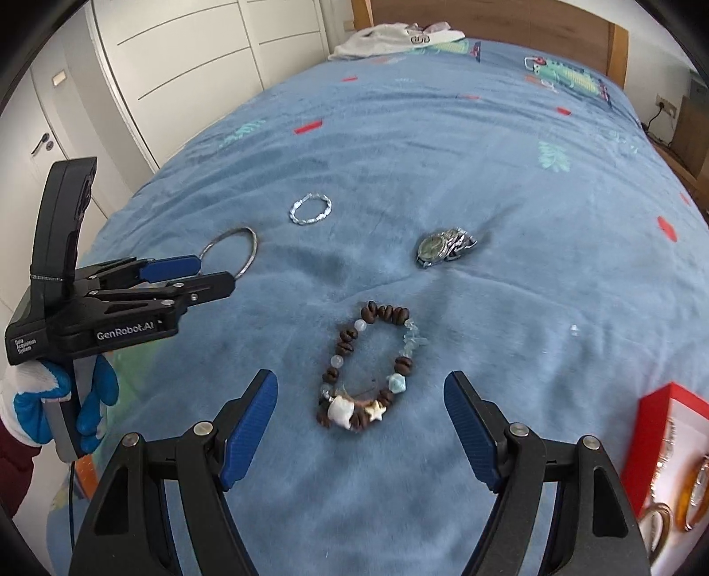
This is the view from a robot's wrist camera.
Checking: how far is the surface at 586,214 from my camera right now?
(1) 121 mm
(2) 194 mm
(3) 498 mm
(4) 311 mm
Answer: 2
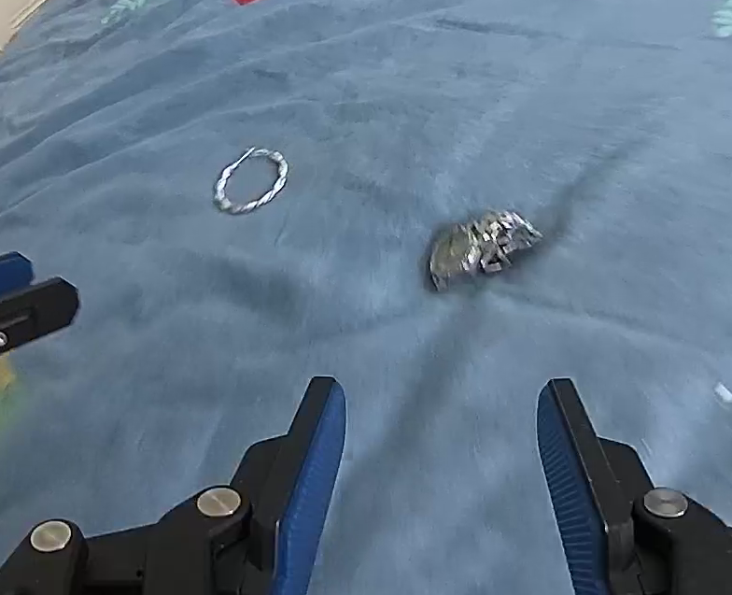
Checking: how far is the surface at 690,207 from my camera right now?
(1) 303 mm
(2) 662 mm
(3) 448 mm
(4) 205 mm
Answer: 4
